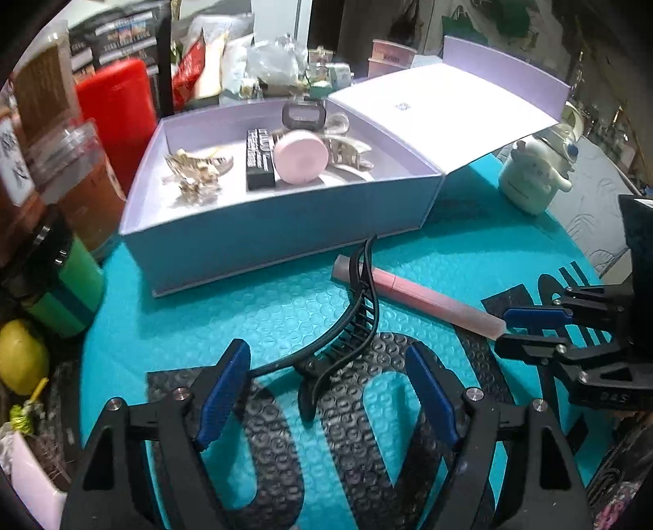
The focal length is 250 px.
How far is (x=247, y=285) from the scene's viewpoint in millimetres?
157

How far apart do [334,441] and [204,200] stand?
213 millimetres

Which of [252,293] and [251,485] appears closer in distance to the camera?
[251,485]

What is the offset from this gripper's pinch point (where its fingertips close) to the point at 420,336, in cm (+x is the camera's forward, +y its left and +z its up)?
(1.7, -6.1, -0.3)

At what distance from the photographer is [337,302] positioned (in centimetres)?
15.7

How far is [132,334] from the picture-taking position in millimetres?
124

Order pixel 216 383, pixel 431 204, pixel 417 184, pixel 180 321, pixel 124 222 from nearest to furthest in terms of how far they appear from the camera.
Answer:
pixel 216 383 → pixel 124 222 → pixel 180 321 → pixel 417 184 → pixel 431 204

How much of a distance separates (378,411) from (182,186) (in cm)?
22.9

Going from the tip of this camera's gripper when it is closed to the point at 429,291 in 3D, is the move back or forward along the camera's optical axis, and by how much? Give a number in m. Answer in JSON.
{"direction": "forward", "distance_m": 0.024}

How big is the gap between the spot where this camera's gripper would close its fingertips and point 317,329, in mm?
15

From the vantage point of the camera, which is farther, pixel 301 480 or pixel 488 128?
pixel 488 128

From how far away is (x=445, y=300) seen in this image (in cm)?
15.1

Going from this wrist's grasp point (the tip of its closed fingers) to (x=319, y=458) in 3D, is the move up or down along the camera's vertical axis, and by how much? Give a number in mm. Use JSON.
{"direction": "down", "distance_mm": 55}

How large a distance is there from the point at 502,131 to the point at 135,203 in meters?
0.313

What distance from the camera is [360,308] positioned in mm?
143

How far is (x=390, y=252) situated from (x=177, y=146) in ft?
0.926

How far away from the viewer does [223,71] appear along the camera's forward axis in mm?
280

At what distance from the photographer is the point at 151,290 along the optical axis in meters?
0.145

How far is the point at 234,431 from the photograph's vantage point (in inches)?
4.03

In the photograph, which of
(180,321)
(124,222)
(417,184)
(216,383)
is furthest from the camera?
(417,184)

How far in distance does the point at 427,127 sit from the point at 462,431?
0.240 metres

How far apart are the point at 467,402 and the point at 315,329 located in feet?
0.311

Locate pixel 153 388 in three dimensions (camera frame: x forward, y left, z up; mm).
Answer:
(107, 97, -64)

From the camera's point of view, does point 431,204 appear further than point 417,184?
Yes

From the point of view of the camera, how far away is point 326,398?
0.120 metres

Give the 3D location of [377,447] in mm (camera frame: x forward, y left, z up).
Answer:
(105, -27, -89)

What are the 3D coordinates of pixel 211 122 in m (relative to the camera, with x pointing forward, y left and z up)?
(0.244, 0.140, 0.189)
